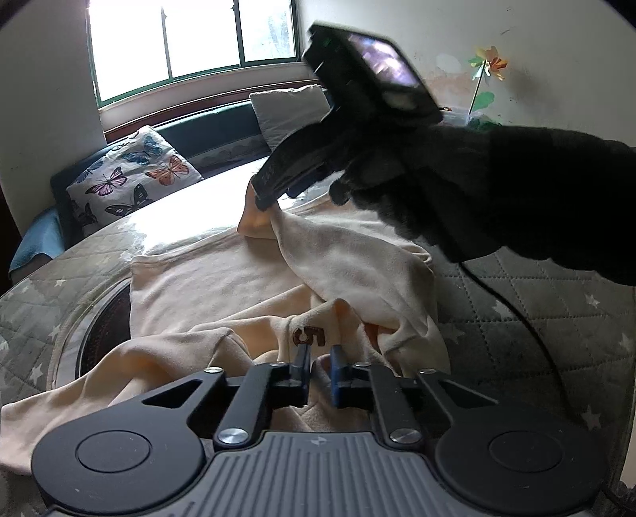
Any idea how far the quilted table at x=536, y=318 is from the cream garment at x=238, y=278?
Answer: about 11.0 inches
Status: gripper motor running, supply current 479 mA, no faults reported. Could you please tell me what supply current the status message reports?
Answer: The reported supply current is 479 mA.
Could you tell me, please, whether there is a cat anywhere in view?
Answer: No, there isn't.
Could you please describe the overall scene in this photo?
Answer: A cream garment lies crumpled on a round surface with a grey, star-patterned quilted cover, and a dark hand-held gripper with a screen is lifting part of it. Another dark gripper is in the foreground. Behind them are a blue sofa with cushions, a window and a pale wall with a flower-shaped decoration.
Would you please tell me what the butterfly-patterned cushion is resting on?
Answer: It's on the blue sofa.
